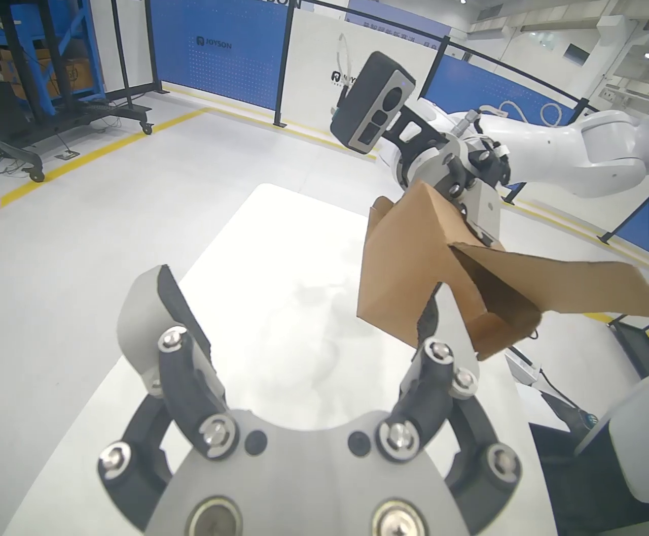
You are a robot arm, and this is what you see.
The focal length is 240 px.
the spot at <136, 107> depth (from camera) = 209.2cm
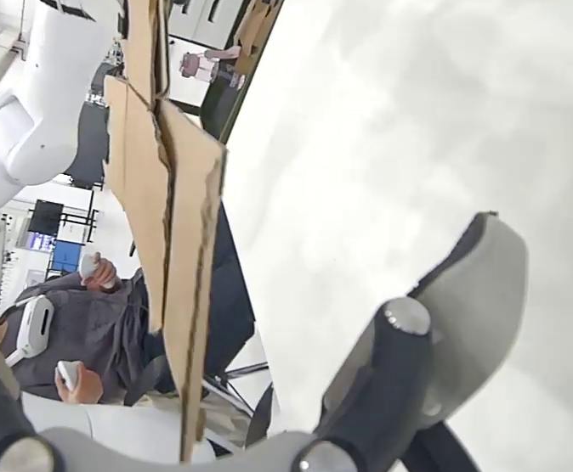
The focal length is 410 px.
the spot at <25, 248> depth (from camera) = 490.5cm
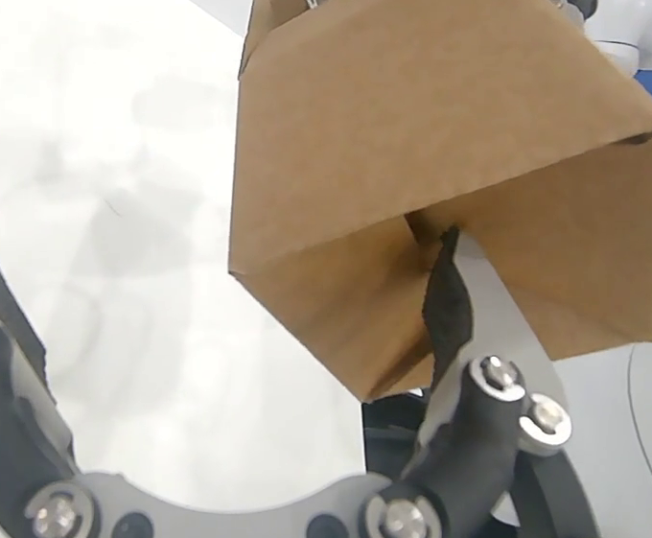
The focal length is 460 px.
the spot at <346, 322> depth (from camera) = 12.0cm
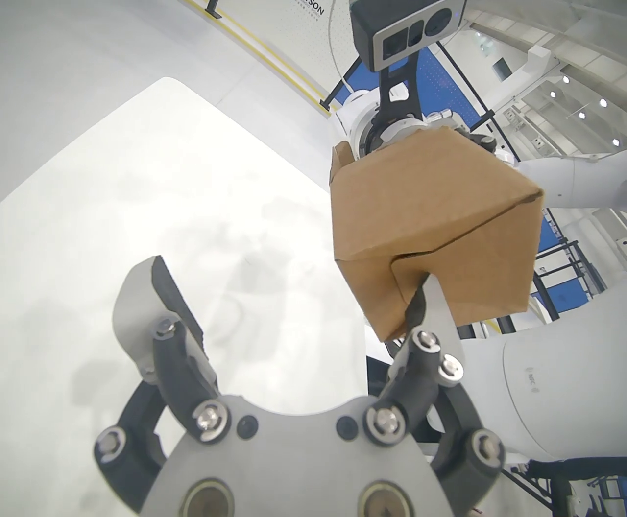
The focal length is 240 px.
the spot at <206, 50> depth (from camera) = 175.6cm
